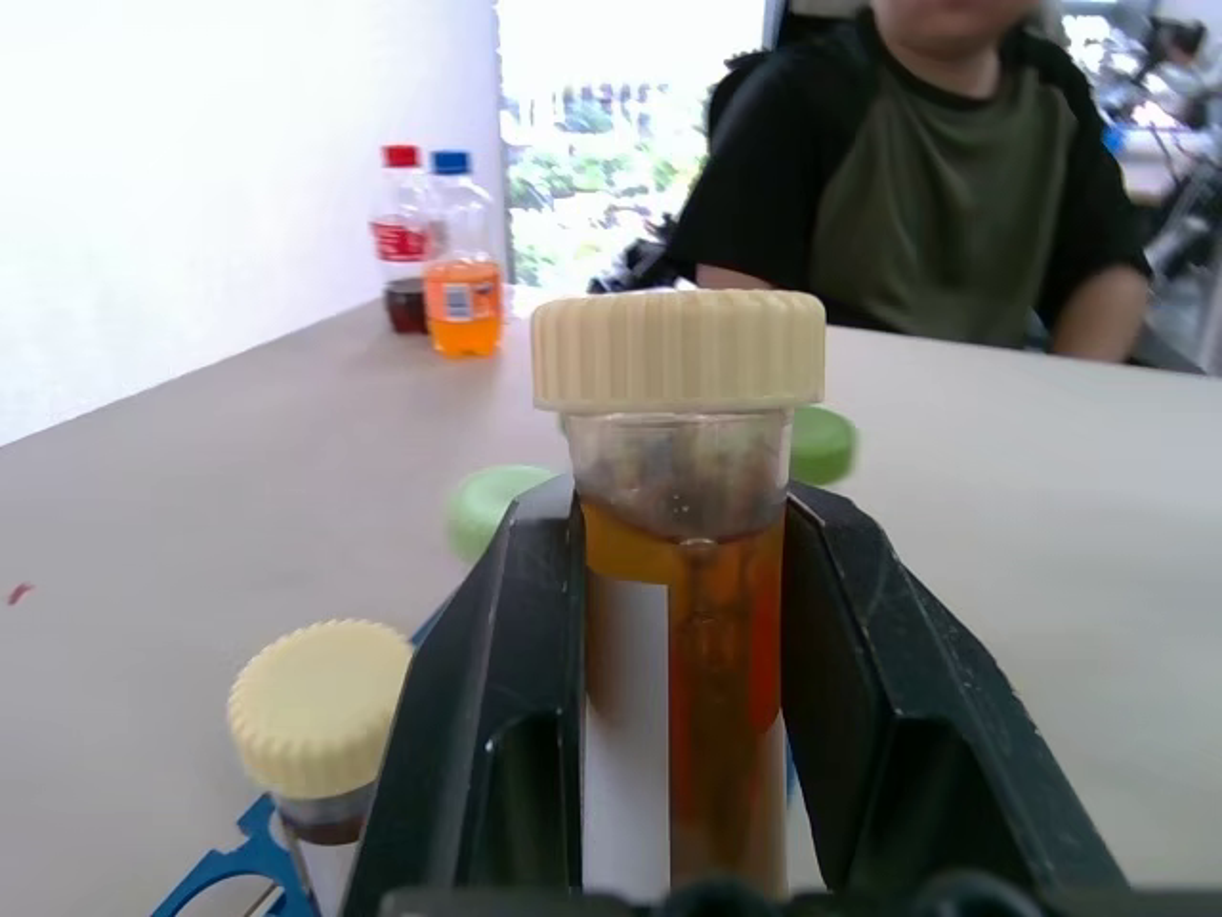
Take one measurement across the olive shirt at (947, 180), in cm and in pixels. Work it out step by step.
Actual size ≈ 50.6 cm
Edge pixels: (711, 148), (1131, 205)
Size in pixels = √((1131 − 711)² + (205 − 148)²) = 424 px
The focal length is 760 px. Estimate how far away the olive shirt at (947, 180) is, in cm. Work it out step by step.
Distance from the camera = focal length × actual size ÷ size in pixels = 760 × 50.6 ÷ 424 = 90.7 cm
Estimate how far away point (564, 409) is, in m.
0.077
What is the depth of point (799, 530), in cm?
8.3
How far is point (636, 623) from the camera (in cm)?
8.0
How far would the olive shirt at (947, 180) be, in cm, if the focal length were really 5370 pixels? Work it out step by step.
Distance from the camera = focal length × actual size ÷ size in pixels = 5370 × 50.6 ÷ 424 = 640.9 cm
